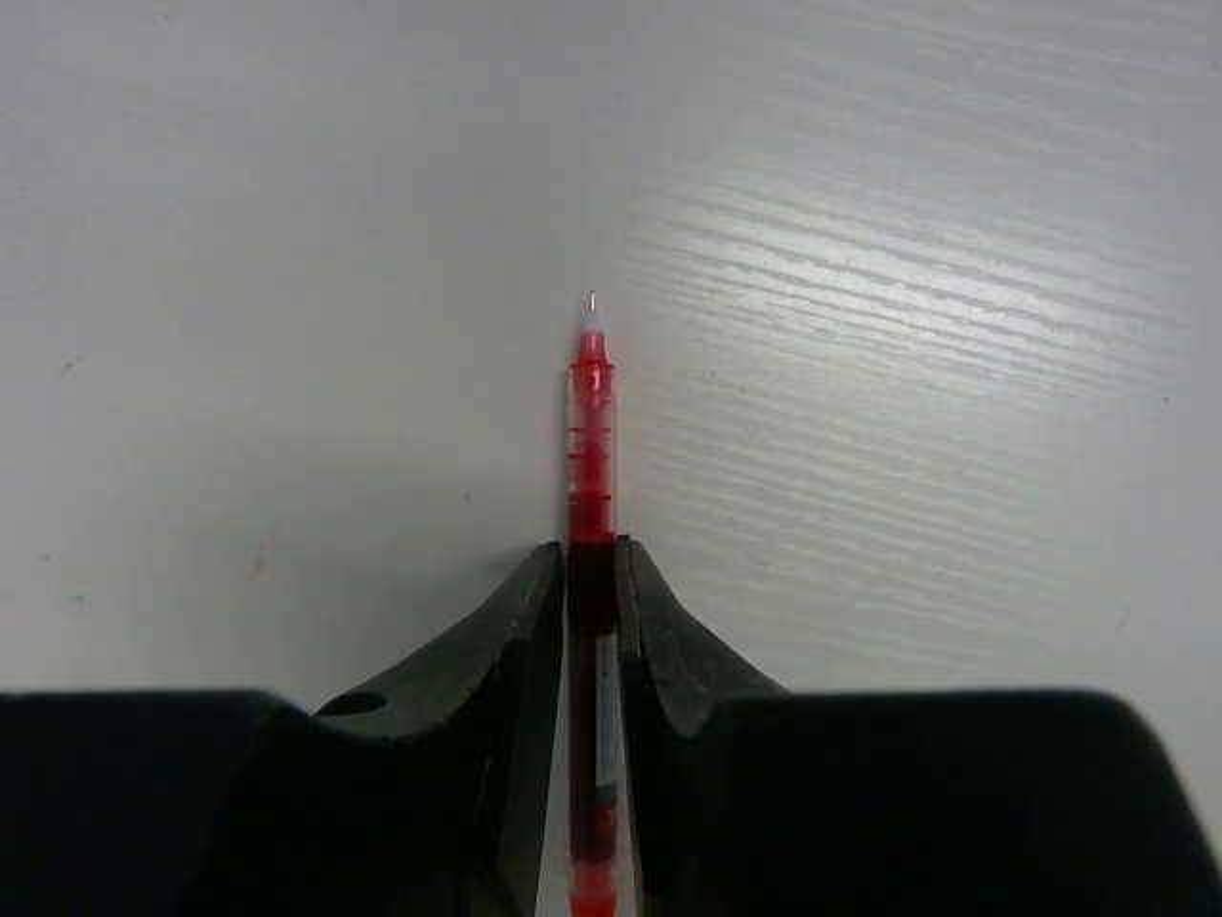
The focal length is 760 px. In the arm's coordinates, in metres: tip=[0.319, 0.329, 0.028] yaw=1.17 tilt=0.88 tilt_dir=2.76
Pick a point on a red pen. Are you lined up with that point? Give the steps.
Red pen: pixel (592, 377)
Going straight down, the gripper lands at: (588, 561)
Offset right in the picture ≈ 0.002 m
Offset up in the picture ≈ 0.037 m
Picture right, in the arm's axes = (cos(yaw), sin(yaw)) = (cos(1.17), sin(1.17)) = (0.390, 0.921)
Picture up, in the arm's axes = (-sin(yaw), cos(yaw)) = (-0.921, 0.390)
Move = offset right * picture right + offset up * picture up = 0.002 * (0.390, 0.921) + 0.037 * (-0.921, 0.390) = (-0.033, 0.016) m
Goal = tip + move = (0.319, 0.329) + (-0.033, 0.016) = (0.286, 0.345) m
Distance to move = sqrt((-0.033)^2 + 0.016^2) = 0.037 m
Lined up (within 0.02 m)? 0.037 >= 0.02, so no
